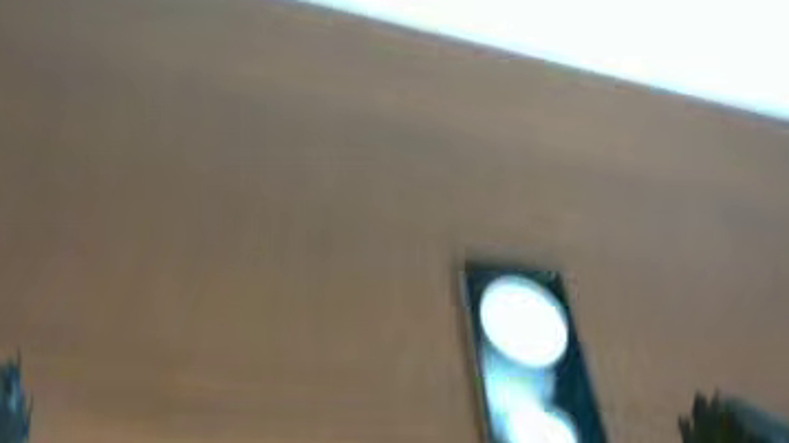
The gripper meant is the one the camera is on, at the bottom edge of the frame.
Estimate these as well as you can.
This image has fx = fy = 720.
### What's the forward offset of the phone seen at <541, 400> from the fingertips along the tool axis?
23.3 cm.

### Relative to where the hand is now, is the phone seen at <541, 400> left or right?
Right.

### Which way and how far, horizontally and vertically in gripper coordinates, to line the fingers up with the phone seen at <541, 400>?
Right: 9.6 cm, then down: 21.6 cm.

